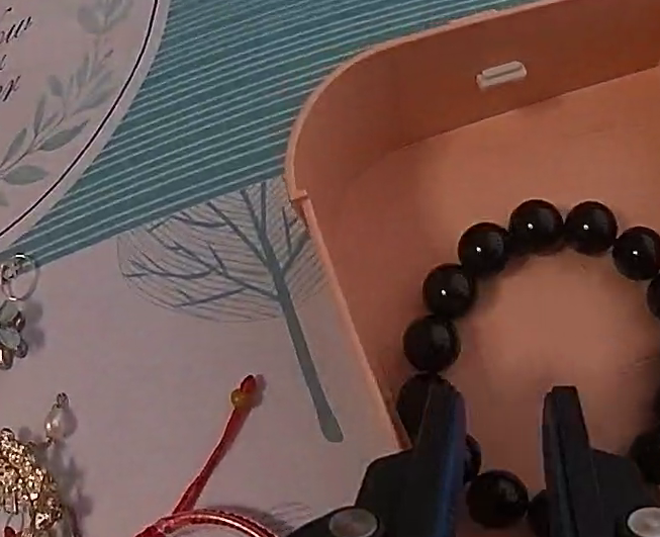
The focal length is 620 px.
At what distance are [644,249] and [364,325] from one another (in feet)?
0.264

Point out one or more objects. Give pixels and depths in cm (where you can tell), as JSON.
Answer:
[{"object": "black bead bracelet", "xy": [573, 308]}, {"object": "box", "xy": [573, 46], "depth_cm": 16.6}, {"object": "red cord", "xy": [191, 516]}, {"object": "flower charm", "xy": [2, 334], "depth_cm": 20.0}]

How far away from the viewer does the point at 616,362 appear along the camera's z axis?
153 millimetres

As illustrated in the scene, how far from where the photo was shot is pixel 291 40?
8.72 inches

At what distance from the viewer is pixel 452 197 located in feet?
0.596

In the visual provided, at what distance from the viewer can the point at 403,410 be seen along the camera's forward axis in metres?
0.152

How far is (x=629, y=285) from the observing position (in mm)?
161

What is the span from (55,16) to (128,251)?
140 millimetres

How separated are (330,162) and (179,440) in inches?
3.58

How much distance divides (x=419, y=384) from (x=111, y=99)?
16.4cm

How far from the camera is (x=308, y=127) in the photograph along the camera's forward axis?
0.486ft

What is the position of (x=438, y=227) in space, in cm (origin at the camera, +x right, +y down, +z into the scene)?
(3.2, -1.2, 17.9)

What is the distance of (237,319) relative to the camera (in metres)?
0.185

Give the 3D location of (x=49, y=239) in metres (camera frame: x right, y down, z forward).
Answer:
(-0.104, -0.009, 0.211)

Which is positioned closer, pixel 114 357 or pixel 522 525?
pixel 522 525

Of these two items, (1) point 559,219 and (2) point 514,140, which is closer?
(1) point 559,219

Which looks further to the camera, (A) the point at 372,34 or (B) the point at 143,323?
(A) the point at 372,34

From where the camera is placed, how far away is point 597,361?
0.507 ft
